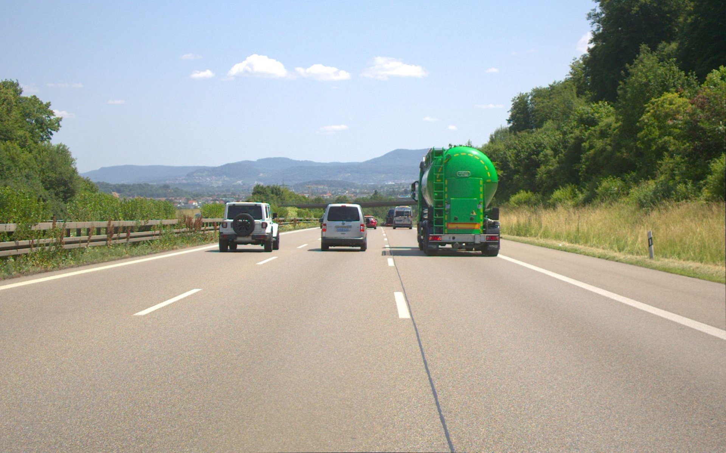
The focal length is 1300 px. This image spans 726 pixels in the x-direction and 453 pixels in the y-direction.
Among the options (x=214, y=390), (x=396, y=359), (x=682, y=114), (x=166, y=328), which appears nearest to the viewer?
(x=214, y=390)

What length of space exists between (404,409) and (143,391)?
222 cm

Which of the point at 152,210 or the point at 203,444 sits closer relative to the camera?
the point at 203,444

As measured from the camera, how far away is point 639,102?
262 feet

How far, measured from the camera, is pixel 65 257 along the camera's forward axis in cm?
3178

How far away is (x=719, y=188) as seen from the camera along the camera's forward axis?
5227 cm

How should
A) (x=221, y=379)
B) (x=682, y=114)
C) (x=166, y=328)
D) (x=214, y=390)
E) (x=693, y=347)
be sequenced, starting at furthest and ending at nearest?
(x=682, y=114) → (x=166, y=328) → (x=693, y=347) → (x=221, y=379) → (x=214, y=390)

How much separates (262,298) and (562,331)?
6.49 metres

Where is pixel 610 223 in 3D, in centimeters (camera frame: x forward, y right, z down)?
(6608, 1275, 10)

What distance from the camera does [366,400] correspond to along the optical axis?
10.0 meters

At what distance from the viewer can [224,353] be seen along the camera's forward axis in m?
13.2

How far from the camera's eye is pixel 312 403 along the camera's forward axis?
32.3 feet

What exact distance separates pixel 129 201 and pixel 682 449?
139 feet

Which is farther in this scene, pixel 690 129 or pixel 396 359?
pixel 690 129

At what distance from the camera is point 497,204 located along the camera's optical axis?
43268 millimetres

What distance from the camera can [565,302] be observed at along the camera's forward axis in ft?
68.4

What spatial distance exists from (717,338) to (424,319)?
3973mm

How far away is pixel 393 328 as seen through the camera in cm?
1620

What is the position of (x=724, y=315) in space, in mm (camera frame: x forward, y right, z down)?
(18652, 5243, 1337)

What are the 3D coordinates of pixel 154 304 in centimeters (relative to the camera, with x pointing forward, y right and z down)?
(1951, -310, 124)

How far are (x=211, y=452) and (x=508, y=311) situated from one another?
37.3ft

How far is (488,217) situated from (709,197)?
15.4 metres
